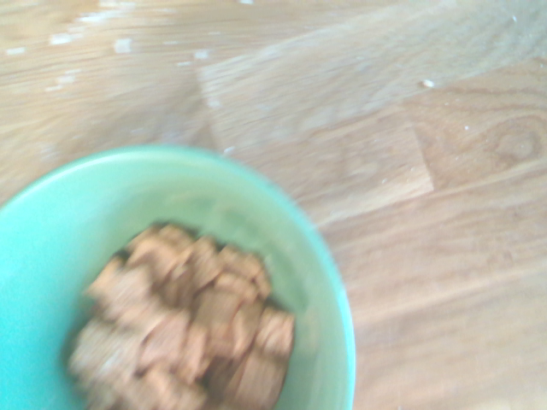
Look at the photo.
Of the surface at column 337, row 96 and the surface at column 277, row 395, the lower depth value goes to the surface at column 277, row 395.
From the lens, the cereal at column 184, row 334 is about 21.6 cm away.
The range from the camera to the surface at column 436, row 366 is 23.5 cm.
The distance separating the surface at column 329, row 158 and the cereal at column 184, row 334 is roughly 10.7 cm.
